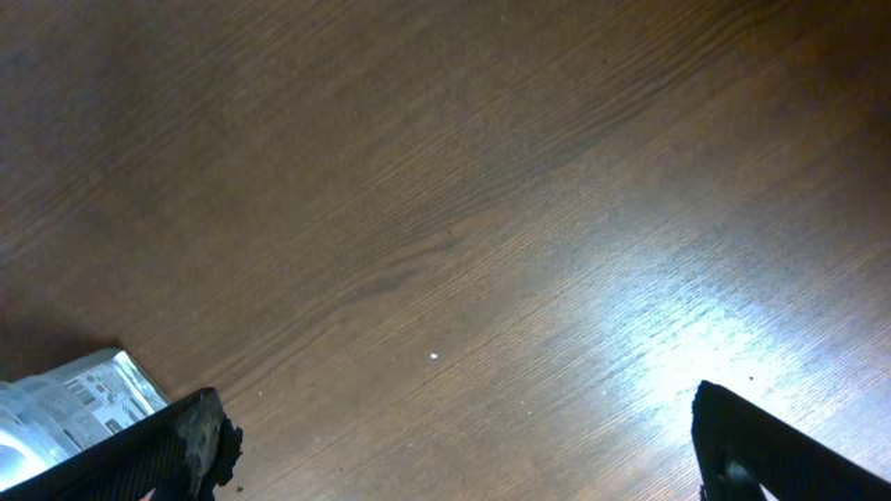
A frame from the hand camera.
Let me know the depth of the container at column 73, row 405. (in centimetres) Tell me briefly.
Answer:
That's 25.7cm.
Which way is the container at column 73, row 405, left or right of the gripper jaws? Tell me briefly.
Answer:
Left.
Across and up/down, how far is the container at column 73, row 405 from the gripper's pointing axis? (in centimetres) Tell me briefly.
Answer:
It's 21.2cm left and 11.7cm down.
